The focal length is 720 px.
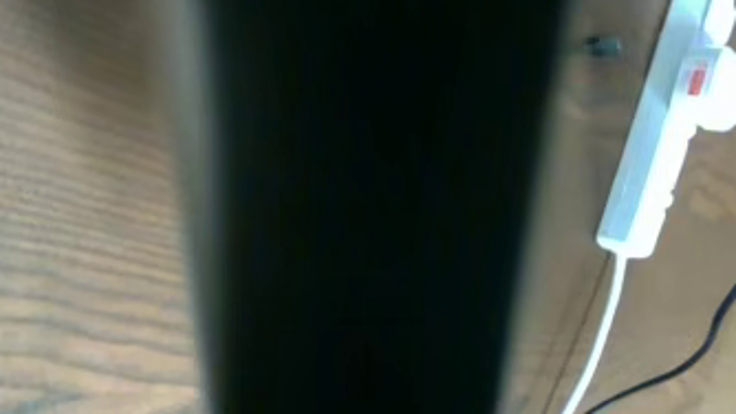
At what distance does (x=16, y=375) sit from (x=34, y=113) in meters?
0.09

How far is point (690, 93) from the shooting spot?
1.588 ft

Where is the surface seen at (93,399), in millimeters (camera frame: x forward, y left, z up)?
(251, 99, -69)

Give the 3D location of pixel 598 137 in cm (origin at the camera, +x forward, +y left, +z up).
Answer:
(48.8, -15.4, 4.6)

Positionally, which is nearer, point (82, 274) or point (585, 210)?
point (82, 274)

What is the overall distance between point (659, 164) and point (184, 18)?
15.02 inches

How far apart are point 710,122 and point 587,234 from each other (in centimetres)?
11.3

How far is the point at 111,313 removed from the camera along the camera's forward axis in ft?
0.81

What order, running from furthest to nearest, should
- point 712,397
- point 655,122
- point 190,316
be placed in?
point 712,397 > point 655,122 > point 190,316

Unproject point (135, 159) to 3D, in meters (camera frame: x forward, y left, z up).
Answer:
(0.241, 0.079, 0.016)

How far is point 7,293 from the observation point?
219mm

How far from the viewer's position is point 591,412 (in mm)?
608

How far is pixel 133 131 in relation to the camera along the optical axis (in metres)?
0.24

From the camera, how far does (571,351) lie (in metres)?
0.54

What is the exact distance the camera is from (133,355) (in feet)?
0.85

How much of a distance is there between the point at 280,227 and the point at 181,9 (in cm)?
8.1

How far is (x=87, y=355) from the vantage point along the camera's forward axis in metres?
0.24

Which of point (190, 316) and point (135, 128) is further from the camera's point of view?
point (190, 316)

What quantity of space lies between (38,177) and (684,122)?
43.7 centimetres

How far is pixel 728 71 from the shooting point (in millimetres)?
483

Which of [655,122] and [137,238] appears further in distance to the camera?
[655,122]

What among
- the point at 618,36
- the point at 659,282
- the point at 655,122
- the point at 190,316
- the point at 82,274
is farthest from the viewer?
the point at 659,282

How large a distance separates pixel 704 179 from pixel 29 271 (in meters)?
0.61
